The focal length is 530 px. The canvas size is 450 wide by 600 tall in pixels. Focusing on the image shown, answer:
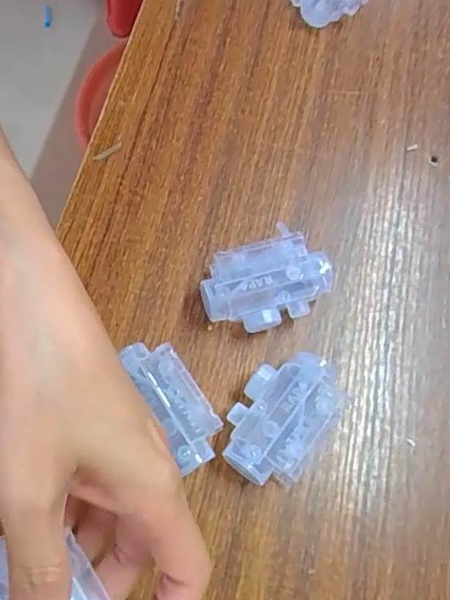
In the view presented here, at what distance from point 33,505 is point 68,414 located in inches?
1.19

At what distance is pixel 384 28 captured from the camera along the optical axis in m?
0.397

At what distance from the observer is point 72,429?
16.5cm

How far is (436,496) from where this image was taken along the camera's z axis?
29.0cm

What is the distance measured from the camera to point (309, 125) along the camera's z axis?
36.4 cm

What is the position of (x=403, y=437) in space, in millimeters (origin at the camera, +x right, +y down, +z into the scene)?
(91, 73, 299)

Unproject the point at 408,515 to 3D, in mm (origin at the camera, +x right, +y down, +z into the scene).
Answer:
(89, 109, 284)

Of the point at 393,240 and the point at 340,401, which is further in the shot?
the point at 393,240

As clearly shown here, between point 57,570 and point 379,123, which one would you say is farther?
point 379,123

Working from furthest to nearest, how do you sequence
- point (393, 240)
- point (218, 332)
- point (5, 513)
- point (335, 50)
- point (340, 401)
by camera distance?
point (335, 50) → point (393, 240) → point (218, 332) → point (340, 401) → point (5, 513)

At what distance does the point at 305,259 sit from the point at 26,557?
20.3cm

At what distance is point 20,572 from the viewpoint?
0.165 meters

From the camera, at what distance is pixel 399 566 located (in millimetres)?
274

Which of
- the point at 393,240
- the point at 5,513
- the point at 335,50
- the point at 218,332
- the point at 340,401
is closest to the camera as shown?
the point at 5,513

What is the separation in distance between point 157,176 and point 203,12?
0.139 metres

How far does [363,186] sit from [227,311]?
0.414 ft

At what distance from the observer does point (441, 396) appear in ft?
1.017

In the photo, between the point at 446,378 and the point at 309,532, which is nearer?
the point at 309,532

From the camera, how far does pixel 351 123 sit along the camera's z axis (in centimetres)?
37.0

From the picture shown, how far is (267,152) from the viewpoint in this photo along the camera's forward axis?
0.353 metres

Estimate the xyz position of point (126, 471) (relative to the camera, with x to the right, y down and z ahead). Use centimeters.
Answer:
(-3.4, 5.8, 17.4)

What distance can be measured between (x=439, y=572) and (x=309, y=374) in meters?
0.112

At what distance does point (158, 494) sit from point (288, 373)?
0.121 metres
